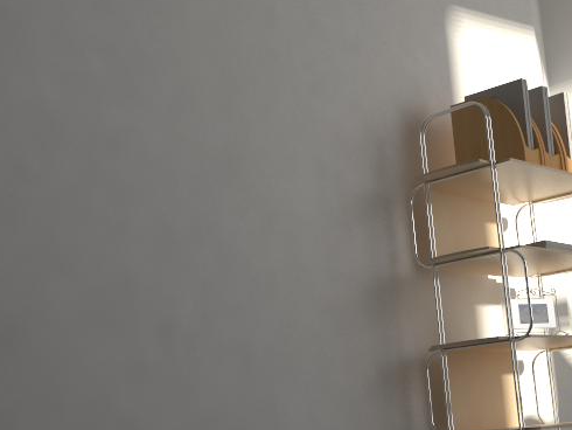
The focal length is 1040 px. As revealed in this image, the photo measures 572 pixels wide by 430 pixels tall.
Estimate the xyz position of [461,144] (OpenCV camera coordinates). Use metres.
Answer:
(0.54, -0.22, 3.20)

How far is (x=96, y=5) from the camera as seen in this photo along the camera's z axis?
2.49m

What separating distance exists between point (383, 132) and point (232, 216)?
0.73 m

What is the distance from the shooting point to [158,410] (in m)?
2.38

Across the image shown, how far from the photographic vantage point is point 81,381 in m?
2.25

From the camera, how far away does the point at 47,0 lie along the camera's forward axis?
7.86ft

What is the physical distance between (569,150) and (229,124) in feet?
3.87

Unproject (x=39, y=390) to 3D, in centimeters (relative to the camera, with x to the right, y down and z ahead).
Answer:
(-52, 37, 217)

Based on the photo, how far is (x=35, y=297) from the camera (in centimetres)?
221

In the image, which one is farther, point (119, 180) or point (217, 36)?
point (217, 36)

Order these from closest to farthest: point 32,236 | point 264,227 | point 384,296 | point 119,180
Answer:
point 32,236 < point 119,180 < point 264,227 < point 384,296

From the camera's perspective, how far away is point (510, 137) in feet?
10.1

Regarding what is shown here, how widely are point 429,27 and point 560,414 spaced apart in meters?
1.42

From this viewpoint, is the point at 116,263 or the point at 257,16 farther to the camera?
the point at 257,16

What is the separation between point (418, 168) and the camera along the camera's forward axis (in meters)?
3.28

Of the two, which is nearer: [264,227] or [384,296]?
[264,227]

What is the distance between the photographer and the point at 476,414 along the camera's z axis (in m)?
3.13

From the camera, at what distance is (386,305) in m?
3.04

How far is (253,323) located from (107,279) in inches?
17.8

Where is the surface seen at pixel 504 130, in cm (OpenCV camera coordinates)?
(66, -25, 310)

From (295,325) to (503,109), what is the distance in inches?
37.3

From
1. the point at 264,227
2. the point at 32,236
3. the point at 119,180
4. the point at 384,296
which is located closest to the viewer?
the point at 32,236

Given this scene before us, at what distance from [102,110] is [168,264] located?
1.29ft
